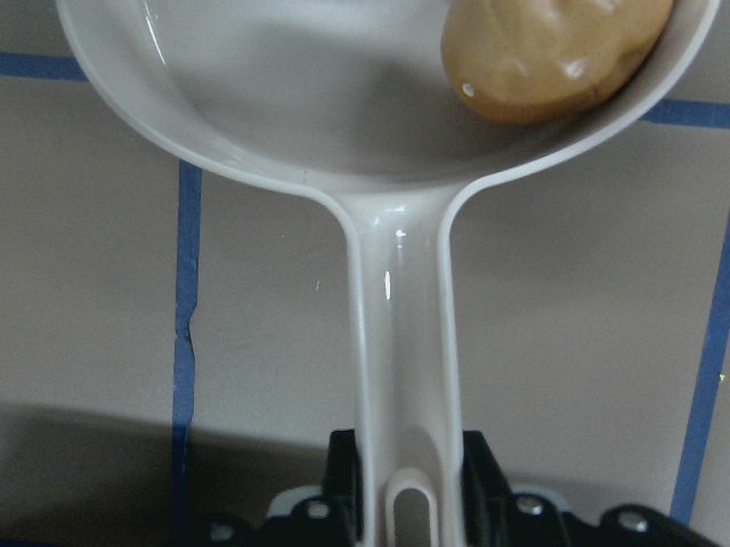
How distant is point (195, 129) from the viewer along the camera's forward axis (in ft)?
0.697

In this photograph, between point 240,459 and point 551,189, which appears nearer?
point 551,189

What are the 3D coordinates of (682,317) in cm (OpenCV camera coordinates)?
(14.0, 1.9, 23.5)

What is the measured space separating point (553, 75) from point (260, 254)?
14.2cm

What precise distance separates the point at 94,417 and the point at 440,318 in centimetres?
19.8

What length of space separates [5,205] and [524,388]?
0.839 ft

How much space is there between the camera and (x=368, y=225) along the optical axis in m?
0.157

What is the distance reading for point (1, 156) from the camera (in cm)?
24.4

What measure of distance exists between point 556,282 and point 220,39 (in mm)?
174

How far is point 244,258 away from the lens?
243 mm

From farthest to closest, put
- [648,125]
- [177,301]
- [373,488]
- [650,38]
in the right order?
[177,301] → [648,125] → [650,38] → [373,488]

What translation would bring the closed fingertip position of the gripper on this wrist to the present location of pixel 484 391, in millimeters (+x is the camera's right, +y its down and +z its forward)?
(42, -3, 85)

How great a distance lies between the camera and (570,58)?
0.166 metres

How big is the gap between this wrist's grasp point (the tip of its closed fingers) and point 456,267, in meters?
0.102

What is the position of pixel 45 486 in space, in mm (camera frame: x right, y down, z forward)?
(-163, 108, 267)

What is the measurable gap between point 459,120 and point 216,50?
10.1cm

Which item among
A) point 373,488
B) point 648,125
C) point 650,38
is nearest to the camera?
point 373,488

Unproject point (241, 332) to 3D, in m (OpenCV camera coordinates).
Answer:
(-0.059, 0.028, 0.249)

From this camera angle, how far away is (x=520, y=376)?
24.3cm

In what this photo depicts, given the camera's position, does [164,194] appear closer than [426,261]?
No

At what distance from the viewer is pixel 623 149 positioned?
22.6cm

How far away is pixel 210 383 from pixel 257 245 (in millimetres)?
71

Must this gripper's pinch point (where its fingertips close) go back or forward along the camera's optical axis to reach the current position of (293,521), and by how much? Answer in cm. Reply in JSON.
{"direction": "back", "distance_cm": 5.0}

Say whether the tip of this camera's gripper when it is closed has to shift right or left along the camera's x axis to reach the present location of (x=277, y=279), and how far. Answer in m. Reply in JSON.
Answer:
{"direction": "left", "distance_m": 0.053}

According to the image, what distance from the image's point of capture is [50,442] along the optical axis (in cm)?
26.3

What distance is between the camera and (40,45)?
235 mm

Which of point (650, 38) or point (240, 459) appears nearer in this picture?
point (650, 38)
